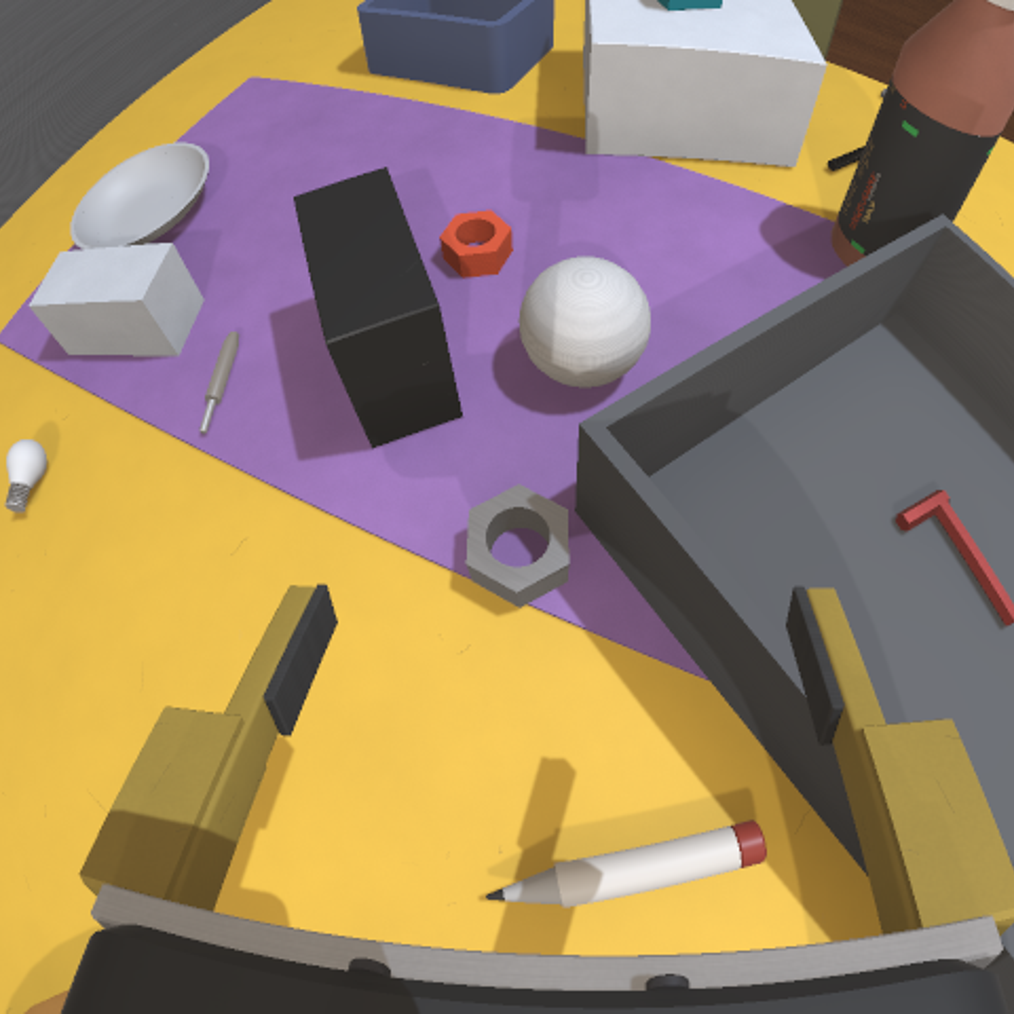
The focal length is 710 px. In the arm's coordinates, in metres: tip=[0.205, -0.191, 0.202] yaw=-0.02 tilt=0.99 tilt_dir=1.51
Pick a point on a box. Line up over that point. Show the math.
Box: at (377, 307)
Spot straight below the gripper: (559, 706)
Offset right in the image ≈ -0.069 m
Offset up in the image ≈ 0.125 m
Image right, in the arm's axes = (cos(yaw), sin(yaw)) = (cos(-0.02), sin(-0.02)) = (1.000, -0.020)
Image up, in the arm's axes = (-sin(yaw), cos(yaw)) = (0.020, 1.000)
Move = offset right · image right + offset up · image up = -0.069 · (1.000, -0.020) + 0.125 · (0.020, 1.000) = (-0.067, 0.126) m
New position = tip + move = (0.205, -0.191) + (-0.067, 0.126) = (0.138, -0.065) m
Length of the move = √((-0.067)² + 0.126²) = 0.143 m
Lined up to begin with (within 0.02 m)? 0.143 ≥ 0.02, so no
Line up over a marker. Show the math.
Marker: at (641, 869)
Spot straight below the gripper: (559, 706)
Offset right in the image ≈ 0.029 m
Offset up in the image ≈ -0.061 m
Image right, in the arm's axes = (cos(yaw), sin(yaw)) = (cos(-0.02), sin(-0.02)) = (1.000, -0.020)
Image up, in the arm's axes = (-sin(yaw), cos(yaw)) = (0.020, 1.000)
Move = offset right · image right + offset up · image up = 0.029 · (1.000, -0.020) + (-0.061) · (0.020, 1.000) = (0.028, -0.062) m
New position = tip + move = (0.205, -0.191) + (0.028, -0.062) = (0.233, -0.253) m
Length of the move = √(0.028² + (-0.062)²) = 0.068 m
Lined up to begin with (within 0.02 m)? 0.068 ≥ 0.02, so no
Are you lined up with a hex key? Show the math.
Hex key: at (964, 548)
Spot straight below the gripper: (559, 706)
Offset right in the image ≈ 0.177 m
Offset up in the image ≈ 0.063 m
Image right, in the arm's axes = (cos(yaw), sin(yaw)) = (cos(-0.02), sin(-0.02)) = (1.000, -0.020)
Image up, in the arm's axes = (-sin(yaw), cos(yaw)) = (0.020, 1.000)
Move = offset right · image right + offset up · image up = 0.177 · (1.000, -0.020) + 0.063 · (0.020, 1.000) = (0.178, 0.059) m
New position = tip + move = (0.205, -0.191) + (0.178, 0.059) = (0.383, -0.132) m
Length of the move = √(0.178² + 0.059²) = 0.188 m
Lined up (within 0.02 m)? 0.188 ≥ 0.02, so no
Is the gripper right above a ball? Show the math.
Ball: at (584, 322)
Spot straight below the gripper: (559, 706)
Offset right in the image ≈ 0.006 m
Offset up in the image ≈ 0.139 m
Image right, in the arm's axes = (cos(yaw), sin(yaw)) = (cos(-0.02), sin(-0.02)) = (1.000, -0.020)
Image up, in the arm's axes = (-sin(yaw), cos(yaw)) = (0.020, 1.000)
Move = offset right · image right + offset up · image up = 0.006 · (1.000, -0.020) + 0.139 · (0.020, 1.000) = (0.009, 0.139) m
New position = tip + move = (0.205, -0.191) + (0.009, 0.139) = (0.214, -0.052) m
Length of the move = √(0.009² + 0.139²) = 0.139 m
Lined up (within 0.02 m)? 0.139 ≥ 0.02, so no
